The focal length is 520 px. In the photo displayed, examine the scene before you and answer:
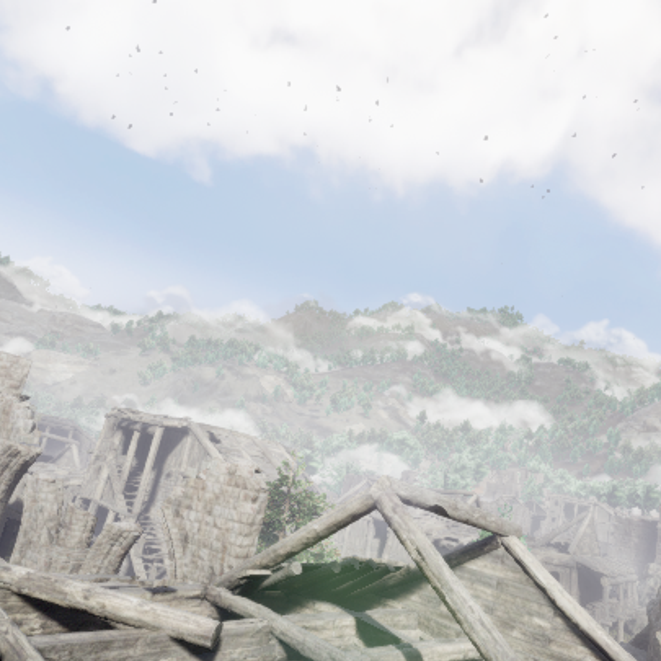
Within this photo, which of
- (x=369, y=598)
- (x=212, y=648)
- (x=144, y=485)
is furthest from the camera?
(x=144, y=485)

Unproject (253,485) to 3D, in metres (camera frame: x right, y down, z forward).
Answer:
(-2.05, 4.38, 14.23)

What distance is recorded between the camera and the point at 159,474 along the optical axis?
3393 centimetres

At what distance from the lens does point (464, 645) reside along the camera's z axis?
34.3 feet

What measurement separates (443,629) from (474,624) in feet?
18.9

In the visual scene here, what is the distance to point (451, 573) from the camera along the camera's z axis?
7984mm

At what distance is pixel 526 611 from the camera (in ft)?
36.2

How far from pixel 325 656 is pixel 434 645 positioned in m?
2.71

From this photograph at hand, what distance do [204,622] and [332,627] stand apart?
3.52m

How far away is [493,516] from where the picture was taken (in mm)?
11693

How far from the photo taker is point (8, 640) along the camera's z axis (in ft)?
23.5

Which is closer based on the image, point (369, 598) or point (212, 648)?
point (212, 648)

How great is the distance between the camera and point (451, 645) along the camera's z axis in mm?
10232

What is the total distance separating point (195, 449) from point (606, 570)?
26921 mm

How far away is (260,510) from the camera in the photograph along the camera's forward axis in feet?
47.2

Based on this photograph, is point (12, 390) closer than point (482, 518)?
No

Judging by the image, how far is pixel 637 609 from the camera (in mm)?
34414

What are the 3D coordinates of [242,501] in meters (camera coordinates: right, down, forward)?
(-2.37, 4.83, 14.22)

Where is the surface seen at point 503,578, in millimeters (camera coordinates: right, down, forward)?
(4264, 6158, 11751)

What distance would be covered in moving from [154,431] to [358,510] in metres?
24.8

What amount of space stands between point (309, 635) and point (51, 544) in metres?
12.5

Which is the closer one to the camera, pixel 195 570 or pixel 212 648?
pixel 212 648

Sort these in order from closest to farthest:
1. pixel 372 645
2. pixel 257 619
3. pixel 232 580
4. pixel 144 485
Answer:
pixel 257 619
pixel 372 645
pixel 232 580
pixel 144 485
